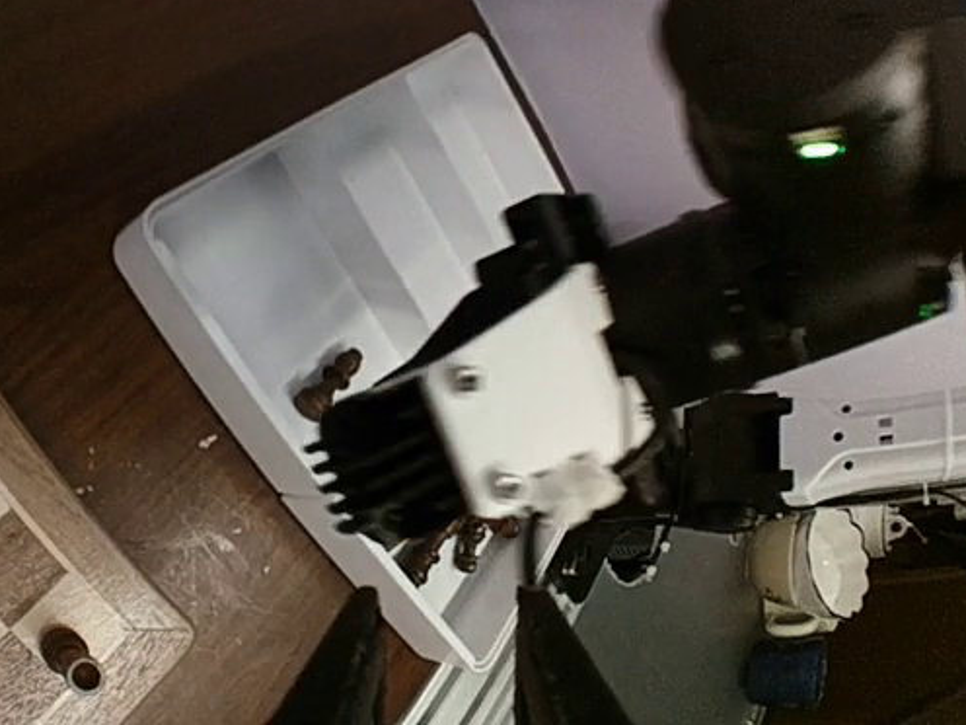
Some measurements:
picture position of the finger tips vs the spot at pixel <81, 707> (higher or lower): Higher.
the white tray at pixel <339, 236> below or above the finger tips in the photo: Above.
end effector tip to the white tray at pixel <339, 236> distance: 24.8 centimeters.
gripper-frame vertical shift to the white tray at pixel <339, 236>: 2.9 centimeters down.
